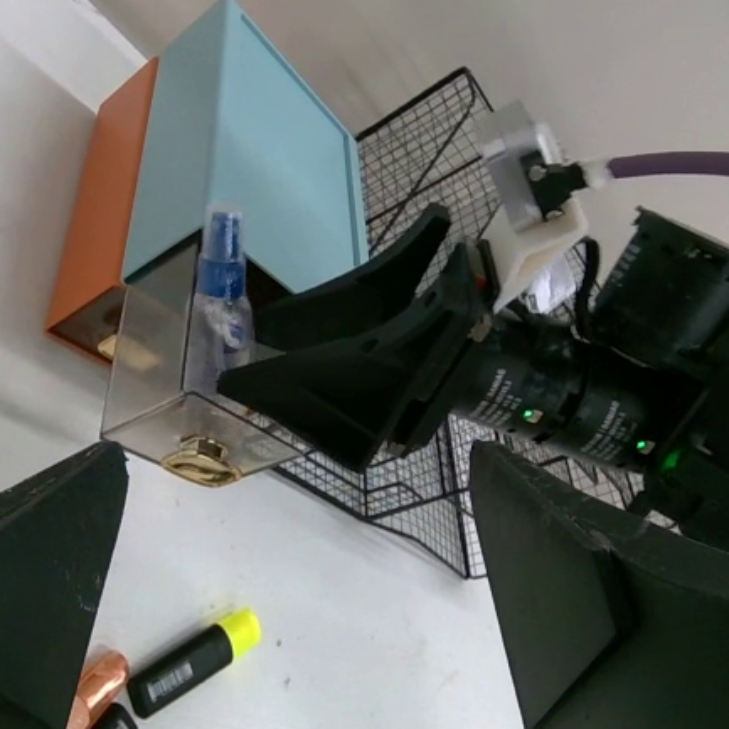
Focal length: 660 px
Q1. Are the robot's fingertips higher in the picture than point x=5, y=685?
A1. yes

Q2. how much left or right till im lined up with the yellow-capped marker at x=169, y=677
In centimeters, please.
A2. left by 8.0

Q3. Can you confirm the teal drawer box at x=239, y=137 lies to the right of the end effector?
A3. no

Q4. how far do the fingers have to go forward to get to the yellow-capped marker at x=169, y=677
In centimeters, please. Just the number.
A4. 2.5

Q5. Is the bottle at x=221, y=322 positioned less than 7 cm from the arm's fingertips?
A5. no

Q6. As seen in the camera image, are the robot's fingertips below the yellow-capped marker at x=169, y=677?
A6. no

